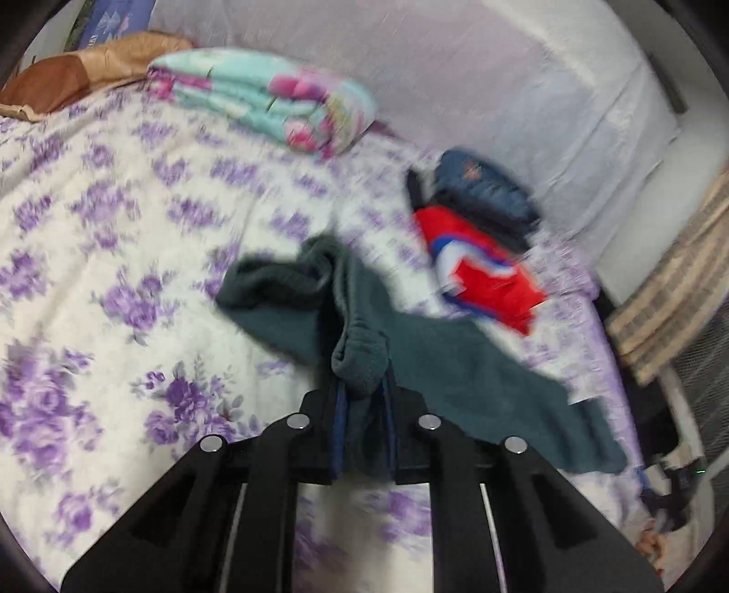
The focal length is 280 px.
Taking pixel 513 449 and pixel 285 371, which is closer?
pixel 513 449

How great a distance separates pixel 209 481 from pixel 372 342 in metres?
0.08

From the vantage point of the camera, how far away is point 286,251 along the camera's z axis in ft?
0.72

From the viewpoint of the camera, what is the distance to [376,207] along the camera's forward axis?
40.4cm

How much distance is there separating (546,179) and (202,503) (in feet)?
3.29

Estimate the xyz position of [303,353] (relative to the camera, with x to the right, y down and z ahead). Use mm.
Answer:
(-31, 29, 148)

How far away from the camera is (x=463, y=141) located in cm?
69.4

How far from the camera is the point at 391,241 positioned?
0.36m

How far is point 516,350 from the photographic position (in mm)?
346

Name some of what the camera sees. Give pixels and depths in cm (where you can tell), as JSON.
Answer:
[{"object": "rolled floral blanket", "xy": [269, 100], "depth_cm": 34.9}, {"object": "wall", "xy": [501, 68]}, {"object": "purple-flowered bedspread", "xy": [114, 227]}]

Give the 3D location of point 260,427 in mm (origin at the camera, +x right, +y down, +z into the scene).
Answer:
(-50, 64, 124)

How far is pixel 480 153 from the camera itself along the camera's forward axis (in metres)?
0.70

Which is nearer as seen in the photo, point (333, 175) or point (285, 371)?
point (285, 371)

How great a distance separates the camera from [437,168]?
485 millimetres

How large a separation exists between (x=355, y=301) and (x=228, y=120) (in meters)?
0.42

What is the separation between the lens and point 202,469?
0.175 feet

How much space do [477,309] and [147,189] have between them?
395 millimetres

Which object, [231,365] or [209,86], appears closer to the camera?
[231,365]
